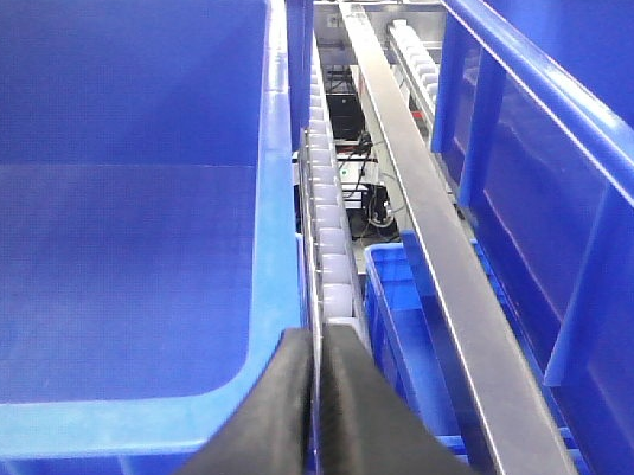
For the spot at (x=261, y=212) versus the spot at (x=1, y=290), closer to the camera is the spot at (x=261, y=212).
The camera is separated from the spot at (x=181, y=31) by 476 millimetres.
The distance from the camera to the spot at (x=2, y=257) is 449 millimetres.
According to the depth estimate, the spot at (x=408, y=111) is 623 millimetres from the camera.
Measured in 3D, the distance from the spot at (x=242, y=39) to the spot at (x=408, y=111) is 215 millimetres.
